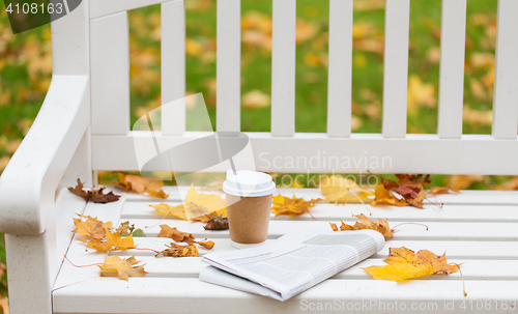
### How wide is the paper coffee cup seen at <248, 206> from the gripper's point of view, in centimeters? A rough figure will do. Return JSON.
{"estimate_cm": 7}

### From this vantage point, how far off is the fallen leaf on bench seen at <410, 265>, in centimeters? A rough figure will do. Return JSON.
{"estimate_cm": 122}

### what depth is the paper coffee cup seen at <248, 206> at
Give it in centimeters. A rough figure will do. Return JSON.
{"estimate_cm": 126}

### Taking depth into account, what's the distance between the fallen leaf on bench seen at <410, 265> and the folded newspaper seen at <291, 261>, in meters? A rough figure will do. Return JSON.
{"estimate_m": 0.18}

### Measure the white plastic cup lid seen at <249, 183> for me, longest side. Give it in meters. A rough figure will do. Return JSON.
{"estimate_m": 0.08}

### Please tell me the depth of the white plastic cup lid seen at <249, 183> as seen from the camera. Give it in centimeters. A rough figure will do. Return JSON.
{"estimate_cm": 125}

